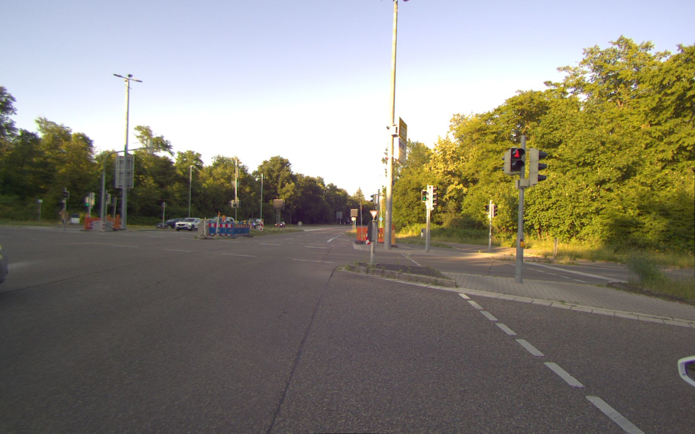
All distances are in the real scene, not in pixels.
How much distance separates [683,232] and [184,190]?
6856cm

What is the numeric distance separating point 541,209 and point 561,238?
2553mm

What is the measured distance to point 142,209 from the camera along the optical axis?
5779cm

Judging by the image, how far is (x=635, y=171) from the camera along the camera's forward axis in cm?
2726

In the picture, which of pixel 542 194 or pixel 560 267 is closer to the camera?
pixel 560 267

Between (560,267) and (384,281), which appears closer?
(384,281)

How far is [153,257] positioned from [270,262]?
368cm

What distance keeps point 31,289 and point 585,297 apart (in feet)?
33.0

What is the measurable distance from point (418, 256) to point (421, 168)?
37.4 meters

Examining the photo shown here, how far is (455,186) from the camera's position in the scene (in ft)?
162

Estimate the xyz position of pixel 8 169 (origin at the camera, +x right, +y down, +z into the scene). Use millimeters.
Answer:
(-50152, -7035, 52266)

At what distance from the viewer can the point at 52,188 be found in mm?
49649

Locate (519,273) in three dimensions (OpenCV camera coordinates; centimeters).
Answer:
(476, 147, 1003)

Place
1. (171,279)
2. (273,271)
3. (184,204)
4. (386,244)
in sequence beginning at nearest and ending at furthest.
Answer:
(171,279) → (273,271) → (386,244) → (184,204)

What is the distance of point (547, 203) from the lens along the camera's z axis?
2716 cm

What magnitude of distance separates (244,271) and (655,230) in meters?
26.8

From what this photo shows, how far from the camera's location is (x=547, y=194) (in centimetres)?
2745

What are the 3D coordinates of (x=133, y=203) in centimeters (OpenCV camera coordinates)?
(-3181, -226, 5221)

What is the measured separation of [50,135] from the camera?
68653mm

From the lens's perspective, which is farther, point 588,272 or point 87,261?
point 588,272

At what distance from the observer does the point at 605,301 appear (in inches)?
257

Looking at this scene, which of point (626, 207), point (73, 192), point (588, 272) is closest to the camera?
point (588, 272)

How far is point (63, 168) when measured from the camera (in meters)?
49.7
